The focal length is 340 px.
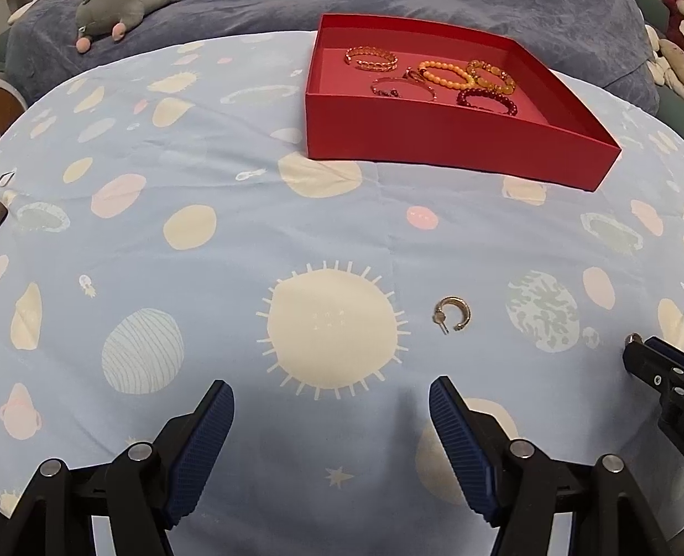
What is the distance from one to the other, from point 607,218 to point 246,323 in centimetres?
27.6

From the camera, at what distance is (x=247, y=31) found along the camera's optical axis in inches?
26.86

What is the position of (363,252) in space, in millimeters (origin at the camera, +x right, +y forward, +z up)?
(11, 180, 14)

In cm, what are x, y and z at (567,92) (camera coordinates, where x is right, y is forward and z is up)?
(21.7, 23.7, 17.9)

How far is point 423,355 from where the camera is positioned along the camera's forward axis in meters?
0.15

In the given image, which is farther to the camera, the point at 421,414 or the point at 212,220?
the point at 212,220

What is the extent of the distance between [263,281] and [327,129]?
0.10 m

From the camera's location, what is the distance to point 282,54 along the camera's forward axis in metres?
0.34

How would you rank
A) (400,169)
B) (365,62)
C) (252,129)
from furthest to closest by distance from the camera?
1. (365,62)
2. (252,129)
3. (400,169)

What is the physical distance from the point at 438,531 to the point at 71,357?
0.20 m

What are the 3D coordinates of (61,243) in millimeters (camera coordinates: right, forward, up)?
(-198, 179, 27)

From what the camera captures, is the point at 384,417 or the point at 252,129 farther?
the point at 252,129

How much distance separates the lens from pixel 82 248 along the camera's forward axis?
178 millimetres

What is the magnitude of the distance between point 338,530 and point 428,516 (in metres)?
0.04

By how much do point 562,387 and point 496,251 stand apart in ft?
0.28

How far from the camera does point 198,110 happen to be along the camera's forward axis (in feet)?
0.82

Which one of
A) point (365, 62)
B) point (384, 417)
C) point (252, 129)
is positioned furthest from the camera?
point (365, 62)

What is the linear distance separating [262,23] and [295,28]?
8.8cm

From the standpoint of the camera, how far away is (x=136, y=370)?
140 millimetres

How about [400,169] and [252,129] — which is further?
[252,129]

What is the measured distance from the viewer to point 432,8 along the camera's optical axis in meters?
0.68

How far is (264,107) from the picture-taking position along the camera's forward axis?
0.26 meters

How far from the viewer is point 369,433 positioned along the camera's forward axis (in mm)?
132
